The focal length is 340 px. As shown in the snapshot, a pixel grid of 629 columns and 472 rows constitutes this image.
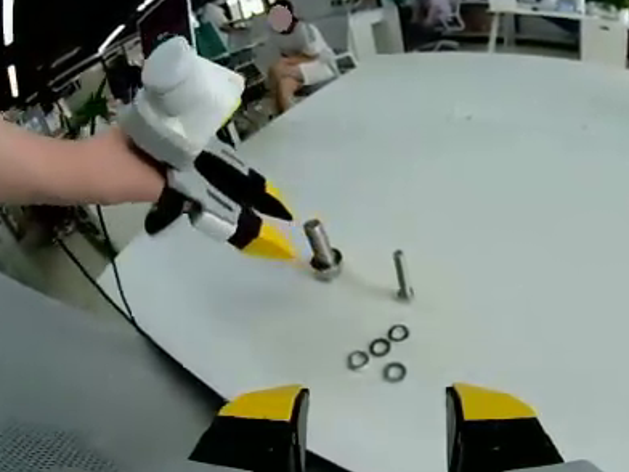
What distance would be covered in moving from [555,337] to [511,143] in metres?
0.355

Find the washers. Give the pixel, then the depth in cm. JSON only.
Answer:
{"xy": [379, 349], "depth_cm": 28.3}

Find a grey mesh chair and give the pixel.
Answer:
(15, 463)

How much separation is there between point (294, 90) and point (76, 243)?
2588mm

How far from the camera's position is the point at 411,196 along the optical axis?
0.431 metres

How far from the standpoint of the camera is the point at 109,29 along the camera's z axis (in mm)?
4045

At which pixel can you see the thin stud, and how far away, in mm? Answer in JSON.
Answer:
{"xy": [401, 275], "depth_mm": 294}

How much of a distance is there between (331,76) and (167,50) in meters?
2.400

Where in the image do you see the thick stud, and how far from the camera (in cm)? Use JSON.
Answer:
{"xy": [323, 249], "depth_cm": 34.7}

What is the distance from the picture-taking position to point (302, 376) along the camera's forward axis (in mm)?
286

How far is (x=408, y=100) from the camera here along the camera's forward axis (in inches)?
27.87

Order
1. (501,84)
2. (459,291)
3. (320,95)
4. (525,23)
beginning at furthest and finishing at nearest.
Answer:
(525,23) → (320,95) → (501,84) → (459,291)

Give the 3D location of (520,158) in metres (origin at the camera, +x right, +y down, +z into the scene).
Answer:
(0.302, -0.119, 0.429)

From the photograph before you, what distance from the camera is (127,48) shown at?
13.785 ft

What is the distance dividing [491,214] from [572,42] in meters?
5.099

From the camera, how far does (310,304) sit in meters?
0.348

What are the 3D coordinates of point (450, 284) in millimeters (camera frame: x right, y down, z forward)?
(131, 48, 309)

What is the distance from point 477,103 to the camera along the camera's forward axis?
610 mm

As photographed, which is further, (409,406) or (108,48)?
(108,48)

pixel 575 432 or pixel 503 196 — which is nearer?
pixel 575 432

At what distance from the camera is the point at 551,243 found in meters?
0.301
